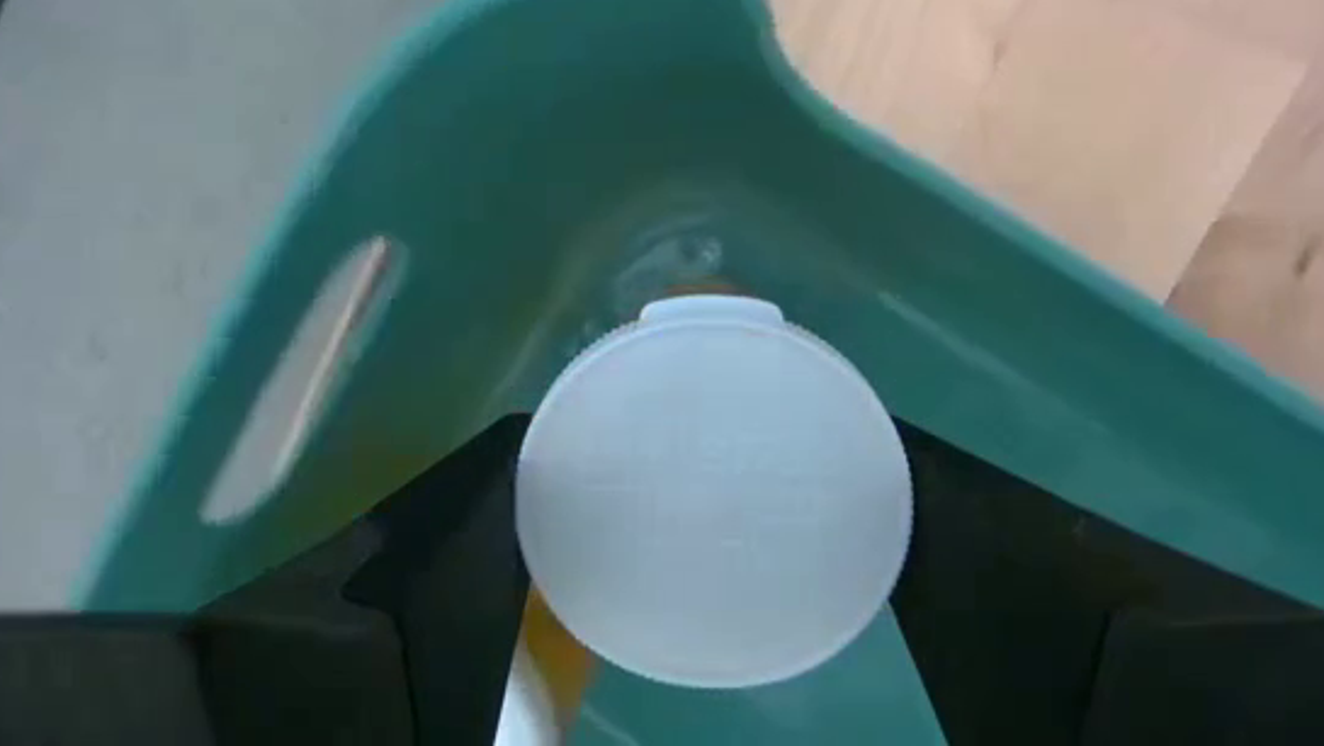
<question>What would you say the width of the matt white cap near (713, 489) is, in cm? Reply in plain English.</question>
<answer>The real width of the matt white cap near (713, 489) is roughly 4.3 cm.</answer>
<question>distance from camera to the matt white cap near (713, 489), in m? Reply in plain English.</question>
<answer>The camera sees the matt white cap near (713, 489) at a depth of 0.085 m.</answer>
